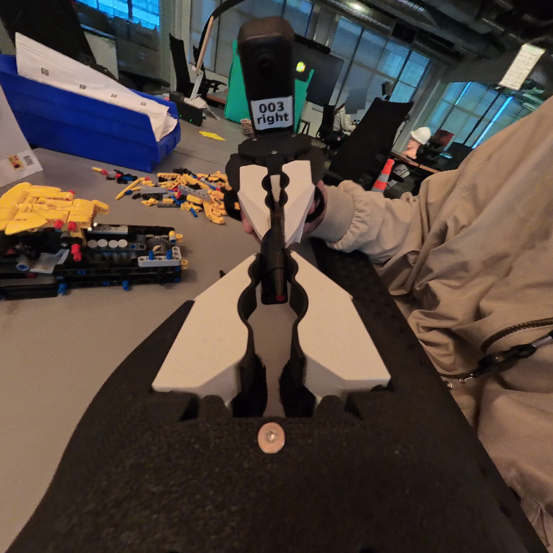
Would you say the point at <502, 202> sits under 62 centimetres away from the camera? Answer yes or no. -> Yes
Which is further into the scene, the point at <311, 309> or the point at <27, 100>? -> The point at <27, 100>
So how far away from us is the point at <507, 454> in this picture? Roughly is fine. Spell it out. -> Twenty centimetres
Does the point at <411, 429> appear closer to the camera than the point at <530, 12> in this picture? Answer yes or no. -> Yes
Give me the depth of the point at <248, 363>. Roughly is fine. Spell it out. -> Seven centimetres
